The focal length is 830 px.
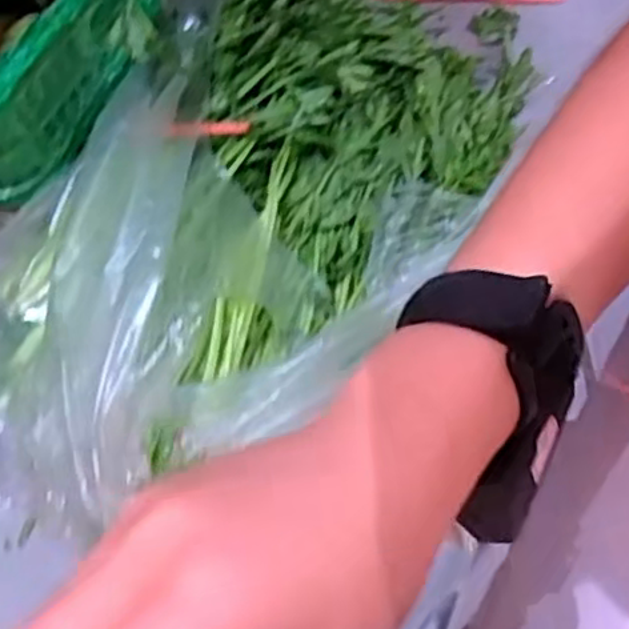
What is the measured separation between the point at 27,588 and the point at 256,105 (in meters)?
0.472

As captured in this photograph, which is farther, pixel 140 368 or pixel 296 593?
pixel 140 368

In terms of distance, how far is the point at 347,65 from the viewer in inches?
31.89

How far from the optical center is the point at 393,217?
2.513ft

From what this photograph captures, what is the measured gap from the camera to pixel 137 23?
26.83 inches

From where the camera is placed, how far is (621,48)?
0.318 meters

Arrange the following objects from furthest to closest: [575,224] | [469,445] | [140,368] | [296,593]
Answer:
[140,368] > [575,224] > [469,445] > [296,593]

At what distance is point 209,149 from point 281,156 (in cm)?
7.1

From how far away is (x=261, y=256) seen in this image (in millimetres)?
793

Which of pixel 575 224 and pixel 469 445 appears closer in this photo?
pixel 469 445

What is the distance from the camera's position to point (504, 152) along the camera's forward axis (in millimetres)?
845

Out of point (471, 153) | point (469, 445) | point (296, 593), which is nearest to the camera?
point (296, 593)

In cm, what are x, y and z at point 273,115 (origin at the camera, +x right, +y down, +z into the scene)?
(-4.0, -19.5, 80.0)

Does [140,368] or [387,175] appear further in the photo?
[387,175]

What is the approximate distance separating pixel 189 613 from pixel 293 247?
627 mm

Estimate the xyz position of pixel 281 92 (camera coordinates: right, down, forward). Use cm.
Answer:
(-3.3, -22.3, 81.7)

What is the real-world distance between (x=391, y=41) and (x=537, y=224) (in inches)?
25.13

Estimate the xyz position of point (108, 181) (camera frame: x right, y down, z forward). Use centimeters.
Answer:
(-17.0, -11.1, 69.9)

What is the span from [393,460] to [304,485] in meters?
0.029

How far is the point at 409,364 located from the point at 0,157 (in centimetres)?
58.2

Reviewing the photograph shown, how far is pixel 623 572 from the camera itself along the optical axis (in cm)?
31.8

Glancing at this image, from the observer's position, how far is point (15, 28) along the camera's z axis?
71.7cm

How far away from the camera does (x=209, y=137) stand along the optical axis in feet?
2.586
